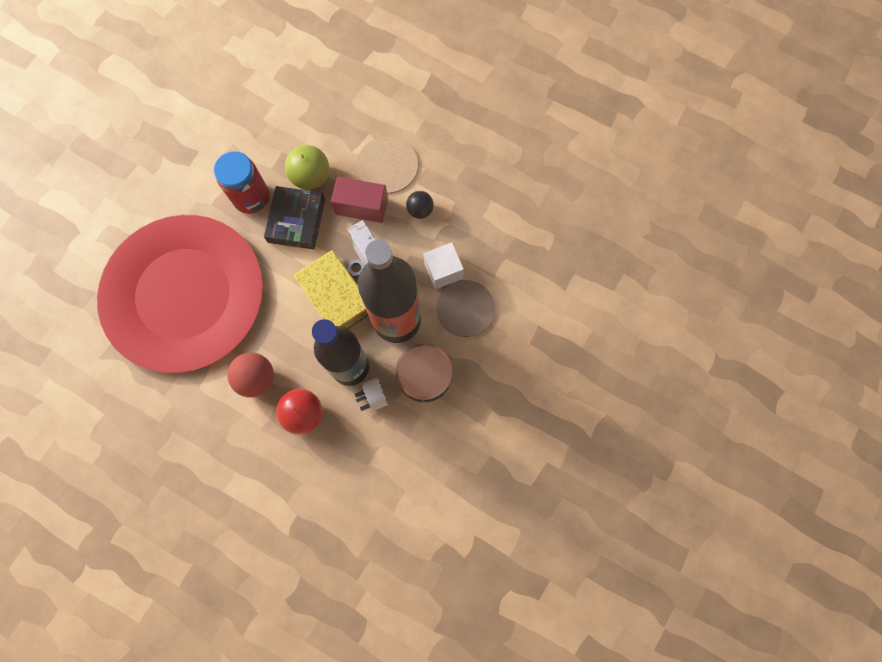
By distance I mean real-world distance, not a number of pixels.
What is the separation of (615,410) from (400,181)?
1.647ft

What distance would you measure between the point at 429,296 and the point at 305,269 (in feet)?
0.647

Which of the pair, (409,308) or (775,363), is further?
(775,363)

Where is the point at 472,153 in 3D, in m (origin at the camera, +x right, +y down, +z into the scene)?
(0.052, -0.295, 1.126)

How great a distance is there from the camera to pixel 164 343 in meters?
1.045

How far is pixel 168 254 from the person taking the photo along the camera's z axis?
3.551 ft

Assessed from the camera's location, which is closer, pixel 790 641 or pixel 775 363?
pixel 790 641

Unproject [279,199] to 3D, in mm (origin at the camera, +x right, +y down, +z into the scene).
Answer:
(-258, -210, 1079)

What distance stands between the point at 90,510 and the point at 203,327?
312 mm

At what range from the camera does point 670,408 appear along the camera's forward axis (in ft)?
3.359

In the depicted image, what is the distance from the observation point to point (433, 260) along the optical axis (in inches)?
40.63

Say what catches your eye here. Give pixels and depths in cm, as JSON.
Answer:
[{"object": "can", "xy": [424, 372], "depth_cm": 100.3}, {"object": "coaster", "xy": [465, 308], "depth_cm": 105.9}]

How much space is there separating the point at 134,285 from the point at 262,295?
0.202 meters

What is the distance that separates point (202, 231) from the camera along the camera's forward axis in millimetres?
1084

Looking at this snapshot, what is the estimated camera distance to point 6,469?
3.304ft

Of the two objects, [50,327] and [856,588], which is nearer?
[856,588]

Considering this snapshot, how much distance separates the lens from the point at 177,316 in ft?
3.470

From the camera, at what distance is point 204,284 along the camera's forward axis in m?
1.070
